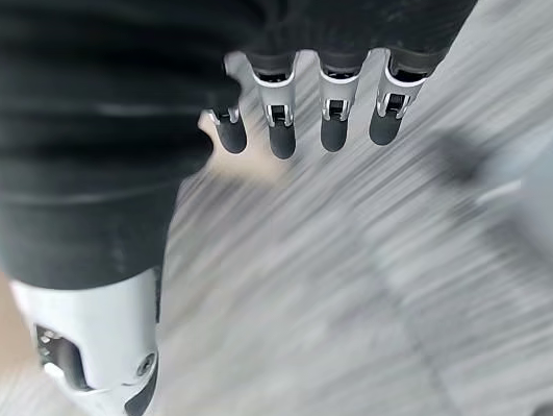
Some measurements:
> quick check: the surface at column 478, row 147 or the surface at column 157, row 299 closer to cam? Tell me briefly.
the surface at column 157, row 299
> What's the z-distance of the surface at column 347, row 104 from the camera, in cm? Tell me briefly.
About 16.9 cm.
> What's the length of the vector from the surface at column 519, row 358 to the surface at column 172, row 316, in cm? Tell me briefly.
~83.0 cm
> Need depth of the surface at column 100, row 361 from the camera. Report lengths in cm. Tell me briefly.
It's 7.6 cm away.
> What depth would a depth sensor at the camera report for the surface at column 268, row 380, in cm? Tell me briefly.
Its depth is about 76.2 cm.
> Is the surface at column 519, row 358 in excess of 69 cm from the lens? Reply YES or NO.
NO
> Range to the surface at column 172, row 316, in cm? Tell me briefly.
About 96.6 cm from the camera.
